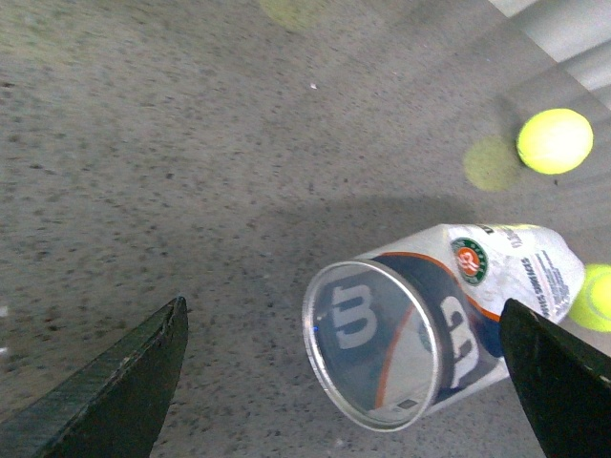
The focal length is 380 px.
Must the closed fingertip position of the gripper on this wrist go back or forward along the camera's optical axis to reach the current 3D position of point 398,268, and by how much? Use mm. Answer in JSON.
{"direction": "forward", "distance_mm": 58}

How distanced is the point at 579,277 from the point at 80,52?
0.318 metres

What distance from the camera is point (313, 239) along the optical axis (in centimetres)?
21.4

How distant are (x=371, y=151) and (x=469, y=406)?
19.4 centimetres

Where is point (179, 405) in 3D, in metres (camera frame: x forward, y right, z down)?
(0.151, -0.050, 0.068)

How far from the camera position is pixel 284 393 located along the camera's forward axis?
18.1 cm

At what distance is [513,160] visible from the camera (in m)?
0.413

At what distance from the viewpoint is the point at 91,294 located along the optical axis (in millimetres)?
141

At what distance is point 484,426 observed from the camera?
27.3cm

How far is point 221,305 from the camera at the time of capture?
6.76 inches

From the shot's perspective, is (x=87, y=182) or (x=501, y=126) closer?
(x=87, y=182)

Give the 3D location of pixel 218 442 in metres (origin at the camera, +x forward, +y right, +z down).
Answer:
(0.157, -0.036, 0.086)

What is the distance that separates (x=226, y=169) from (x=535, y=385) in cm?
15.4

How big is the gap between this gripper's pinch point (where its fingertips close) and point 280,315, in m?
0.092

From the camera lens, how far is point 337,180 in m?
0.237

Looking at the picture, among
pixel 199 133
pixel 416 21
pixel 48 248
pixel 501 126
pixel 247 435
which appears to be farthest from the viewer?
pixel 501 126

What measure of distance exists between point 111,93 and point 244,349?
0.127 metres

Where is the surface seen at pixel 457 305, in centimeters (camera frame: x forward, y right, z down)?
(16.3, 6.5, 3.0)

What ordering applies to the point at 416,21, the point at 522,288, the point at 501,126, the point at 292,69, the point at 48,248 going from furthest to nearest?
the point at 501,126
the point at 416,21
the point at 292,69
the point at 522,288
the point at 48,248

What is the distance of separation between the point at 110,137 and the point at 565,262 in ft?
0.905

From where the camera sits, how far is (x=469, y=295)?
17.9 cm

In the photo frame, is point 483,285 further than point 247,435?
Yes

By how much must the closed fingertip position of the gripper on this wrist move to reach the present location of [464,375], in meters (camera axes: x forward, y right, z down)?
(0.052, 0.056, 0.036)

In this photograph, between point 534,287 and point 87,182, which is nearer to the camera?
point 87,182

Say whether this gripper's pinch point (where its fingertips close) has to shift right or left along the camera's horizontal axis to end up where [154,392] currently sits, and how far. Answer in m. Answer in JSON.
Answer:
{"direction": "left", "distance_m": 0.042}

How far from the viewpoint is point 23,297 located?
12.9 centimetres

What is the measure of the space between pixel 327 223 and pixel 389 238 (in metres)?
0.055
